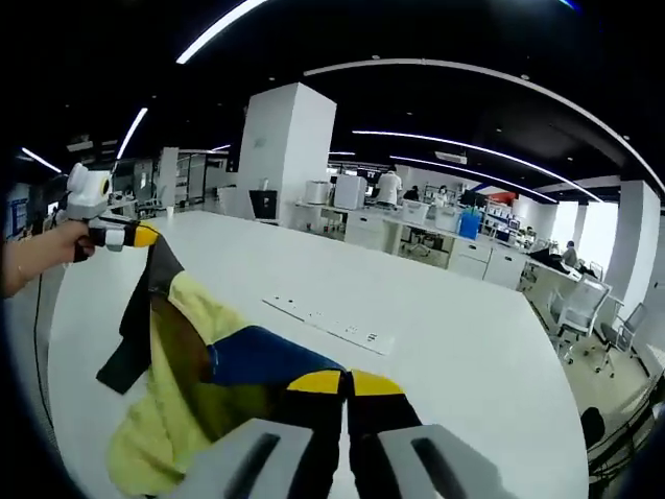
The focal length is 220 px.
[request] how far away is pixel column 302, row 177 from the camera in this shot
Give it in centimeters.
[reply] about 301.9 centimeters
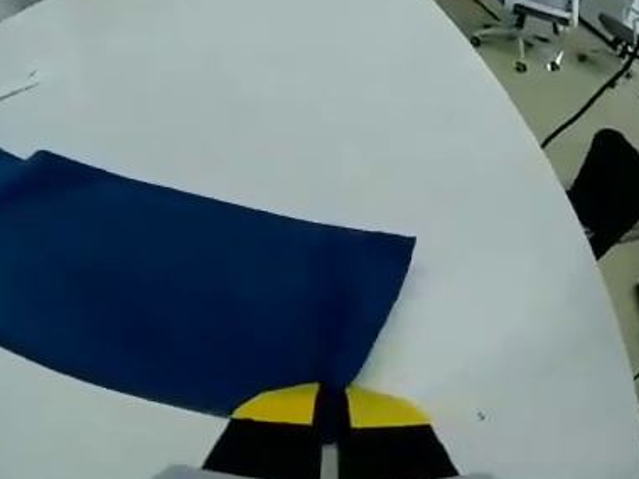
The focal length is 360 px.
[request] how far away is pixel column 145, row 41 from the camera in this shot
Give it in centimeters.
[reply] about 31.0 centimeters
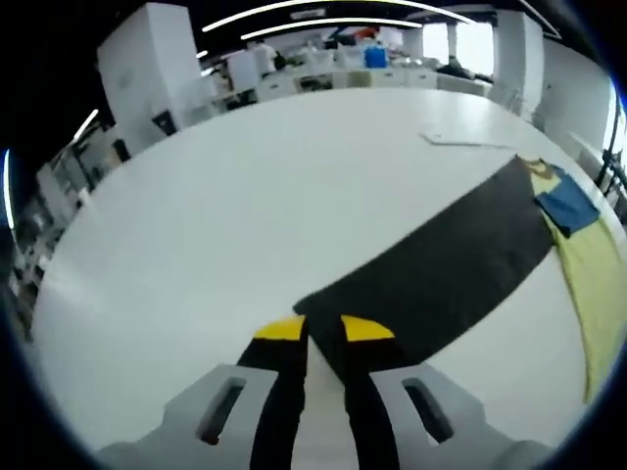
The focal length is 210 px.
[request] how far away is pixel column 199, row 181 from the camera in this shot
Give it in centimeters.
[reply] about 32.5 centimeters
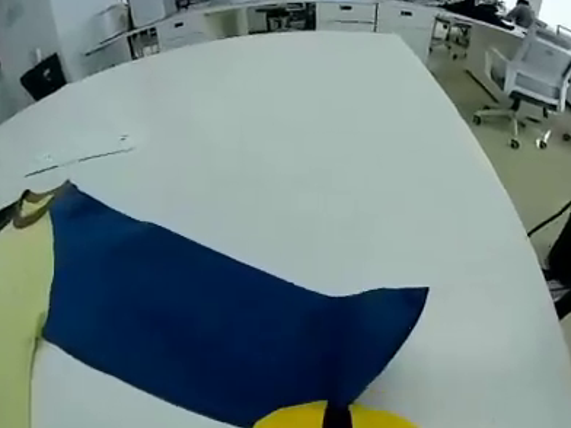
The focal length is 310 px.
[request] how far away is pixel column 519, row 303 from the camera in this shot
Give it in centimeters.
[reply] about 17.6 centimeters
